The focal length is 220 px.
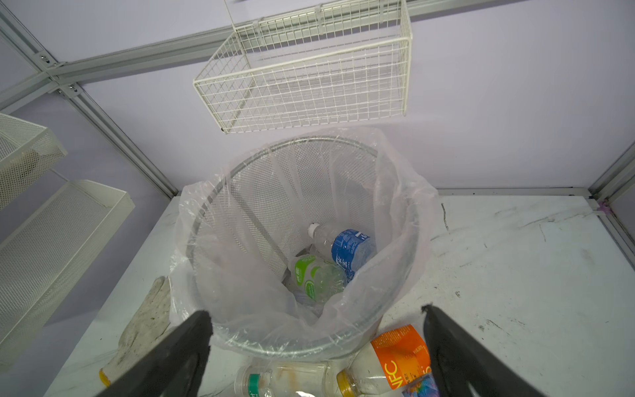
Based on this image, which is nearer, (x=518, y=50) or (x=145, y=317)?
(x=518, y=50)

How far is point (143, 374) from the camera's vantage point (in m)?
0.062

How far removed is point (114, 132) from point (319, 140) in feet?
2.105

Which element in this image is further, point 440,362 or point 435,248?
point 435,248

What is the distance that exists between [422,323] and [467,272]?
0.438 ft

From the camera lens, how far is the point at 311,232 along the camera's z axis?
1.527 ft

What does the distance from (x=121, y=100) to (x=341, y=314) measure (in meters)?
0.693

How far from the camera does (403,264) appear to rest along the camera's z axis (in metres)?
0.196

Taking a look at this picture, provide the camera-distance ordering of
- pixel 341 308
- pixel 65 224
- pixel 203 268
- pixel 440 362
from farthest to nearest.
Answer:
1. pixel 65 224
2. pixel 203 268
3. pixel 341 308
4. pixel 440 362

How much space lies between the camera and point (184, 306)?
21.3 cm

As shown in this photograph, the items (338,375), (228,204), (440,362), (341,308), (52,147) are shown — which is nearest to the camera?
(440,362)

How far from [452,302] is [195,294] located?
0.431m

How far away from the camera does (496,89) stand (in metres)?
0.390

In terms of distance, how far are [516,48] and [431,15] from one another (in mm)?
145

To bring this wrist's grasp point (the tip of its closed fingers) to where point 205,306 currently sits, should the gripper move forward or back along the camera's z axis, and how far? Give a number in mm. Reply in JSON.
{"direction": "forward", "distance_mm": 111}

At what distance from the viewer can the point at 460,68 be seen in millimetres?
375

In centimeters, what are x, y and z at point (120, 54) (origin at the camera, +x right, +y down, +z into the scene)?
(-38.4, -25.6, 44.3)

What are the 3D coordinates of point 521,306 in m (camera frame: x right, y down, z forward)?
(0.360, 0.187, 0.386)

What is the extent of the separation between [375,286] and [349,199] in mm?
206

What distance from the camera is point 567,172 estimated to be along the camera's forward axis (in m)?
0.487

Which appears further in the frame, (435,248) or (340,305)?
(435,248)

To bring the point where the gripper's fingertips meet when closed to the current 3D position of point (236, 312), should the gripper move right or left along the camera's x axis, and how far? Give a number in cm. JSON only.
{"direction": "left", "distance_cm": 7.3}

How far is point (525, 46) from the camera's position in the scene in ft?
1.112

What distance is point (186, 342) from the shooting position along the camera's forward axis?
79 millimetres

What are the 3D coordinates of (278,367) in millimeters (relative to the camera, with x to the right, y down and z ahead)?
(-58, 270, 365)

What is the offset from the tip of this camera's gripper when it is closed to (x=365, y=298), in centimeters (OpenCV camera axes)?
(4.4, 3.2, 9.0)

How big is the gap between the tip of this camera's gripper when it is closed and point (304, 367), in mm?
341
